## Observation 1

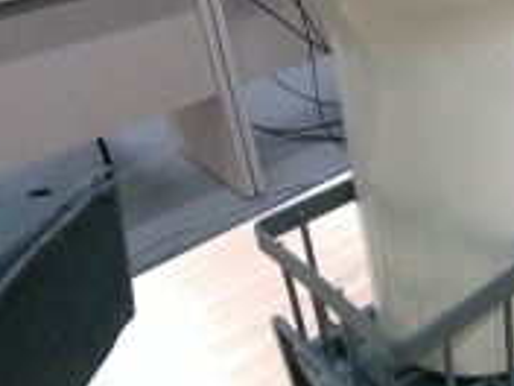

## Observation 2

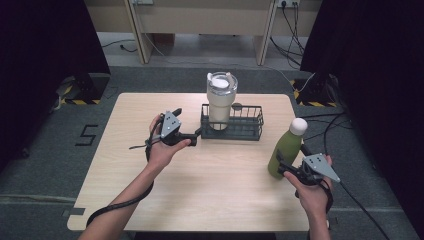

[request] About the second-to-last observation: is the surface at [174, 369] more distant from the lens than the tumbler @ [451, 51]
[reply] Yes
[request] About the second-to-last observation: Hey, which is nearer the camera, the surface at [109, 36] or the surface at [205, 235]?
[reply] The surface at [109, 36]
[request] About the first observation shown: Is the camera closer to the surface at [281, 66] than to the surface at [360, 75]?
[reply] No
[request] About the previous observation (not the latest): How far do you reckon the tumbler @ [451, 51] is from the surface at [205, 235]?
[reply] 160.8 centimetres
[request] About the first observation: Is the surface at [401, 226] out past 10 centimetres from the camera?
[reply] Yes
